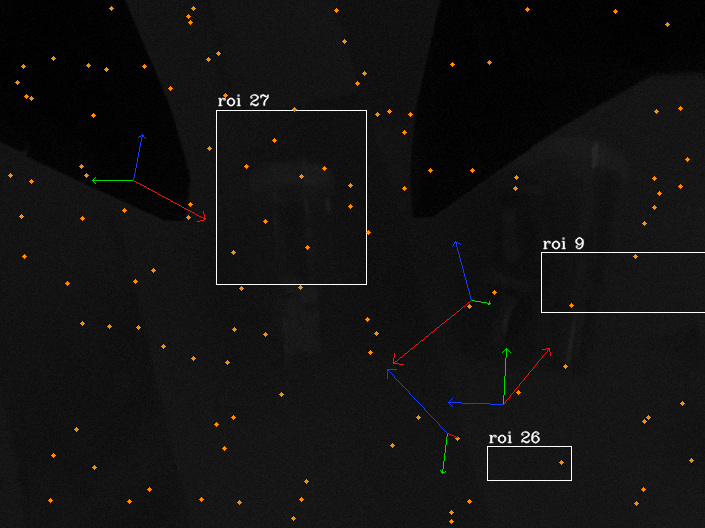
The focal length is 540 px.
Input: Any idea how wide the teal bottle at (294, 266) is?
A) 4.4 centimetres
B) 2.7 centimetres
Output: B
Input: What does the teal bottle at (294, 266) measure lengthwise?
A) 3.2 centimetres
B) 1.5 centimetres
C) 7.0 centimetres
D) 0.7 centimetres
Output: C
